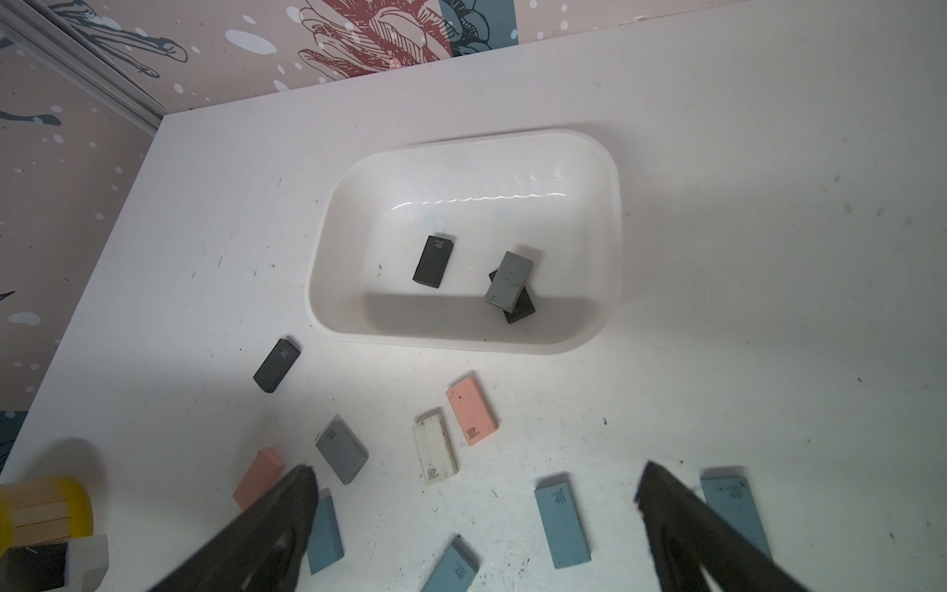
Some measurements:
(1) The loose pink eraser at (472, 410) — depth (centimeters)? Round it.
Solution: That's 26 cm.
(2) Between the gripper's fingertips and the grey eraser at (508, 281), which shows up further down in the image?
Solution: In the image, the gripper's fingertips appear further down.
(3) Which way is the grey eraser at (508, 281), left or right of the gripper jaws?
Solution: Right for the grey eraser at (508, 281).
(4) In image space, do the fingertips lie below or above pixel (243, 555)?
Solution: The fingertips appear above pixel (243, 555) in the camera image.
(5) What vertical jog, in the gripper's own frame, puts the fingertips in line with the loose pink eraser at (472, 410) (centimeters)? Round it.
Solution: It's 11 cm down in the gripper's frame.
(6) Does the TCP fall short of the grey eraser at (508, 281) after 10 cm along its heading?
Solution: Yep.
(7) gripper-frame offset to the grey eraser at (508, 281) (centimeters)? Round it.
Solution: Go 3 cm right, 3 cm down and 19 cm forward.
